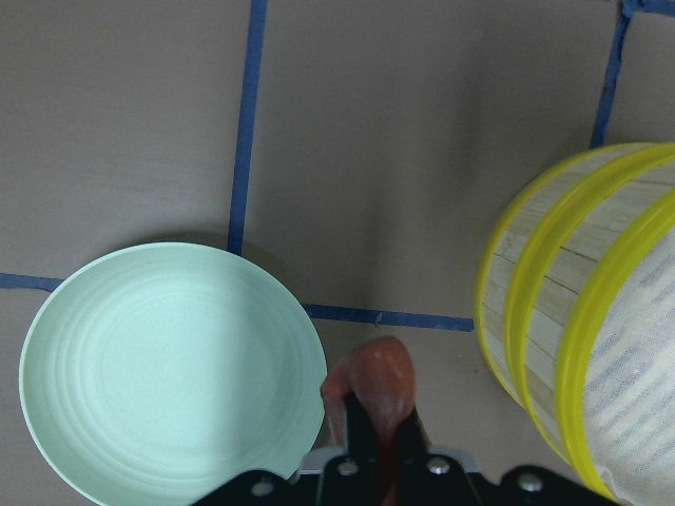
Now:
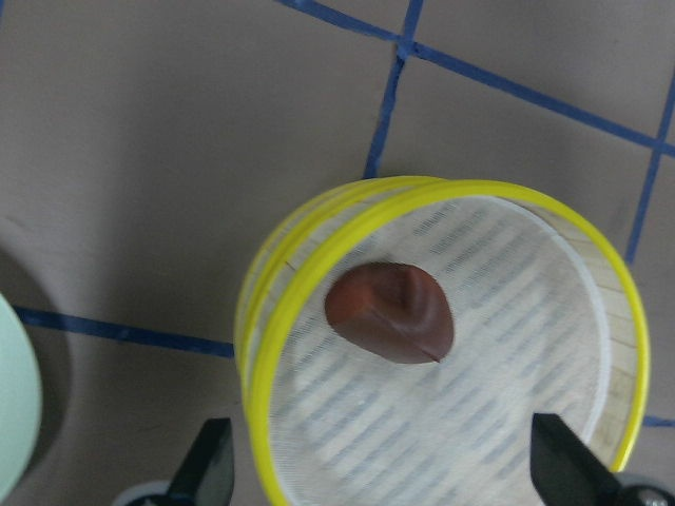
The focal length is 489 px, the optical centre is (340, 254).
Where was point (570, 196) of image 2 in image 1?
out of view
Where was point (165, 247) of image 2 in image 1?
[409, 235]
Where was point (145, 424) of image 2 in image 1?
hidden
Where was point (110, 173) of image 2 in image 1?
[359, 174]
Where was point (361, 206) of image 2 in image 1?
[645, 188]
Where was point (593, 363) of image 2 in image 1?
out of view
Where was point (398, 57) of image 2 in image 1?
[623, 16]
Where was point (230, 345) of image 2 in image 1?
[469, 320]
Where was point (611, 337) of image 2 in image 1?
out of view
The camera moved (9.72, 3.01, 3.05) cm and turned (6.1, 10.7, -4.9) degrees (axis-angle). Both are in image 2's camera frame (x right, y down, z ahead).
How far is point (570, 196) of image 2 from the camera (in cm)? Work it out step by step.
Match in image 1: out of view, so can't triangulate
Depth ≈ 39.7 cm
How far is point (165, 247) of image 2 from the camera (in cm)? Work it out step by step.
Match in image 1: (409, 235)
Lens distortion: small
With the camera's turn undone = (409, 235) rotated by (-6.1, -10.7, 4.9) degrees = (316, 289)
Parallax in x = 316 - 165 = 151 px
Pixels from centre = 316 - 340 = -24 px
Depth = (focal length × move right - pixels from centre × move ahead) / parallax = (489 × 9.72 - (-24) × 3.05) / 151 = (4753.08 - (-73.2)) / 151 = 4826.28 / 151 = 32.0 cm
